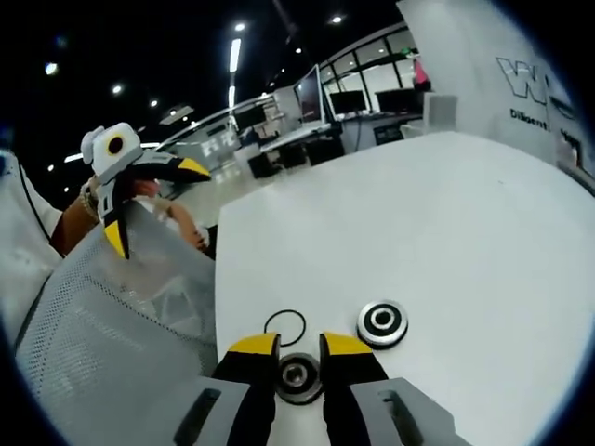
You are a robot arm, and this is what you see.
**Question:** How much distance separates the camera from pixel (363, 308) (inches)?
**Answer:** ~6.0 in.

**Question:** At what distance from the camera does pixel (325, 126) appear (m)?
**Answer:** ~0.595 m.

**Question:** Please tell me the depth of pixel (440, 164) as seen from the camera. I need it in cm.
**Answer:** ~38.0 cm.

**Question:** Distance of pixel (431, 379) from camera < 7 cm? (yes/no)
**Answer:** No.

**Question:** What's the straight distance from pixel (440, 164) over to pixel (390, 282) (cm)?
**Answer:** ~39.9 cm.

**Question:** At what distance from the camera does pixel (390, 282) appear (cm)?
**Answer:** ~18.5 cm.

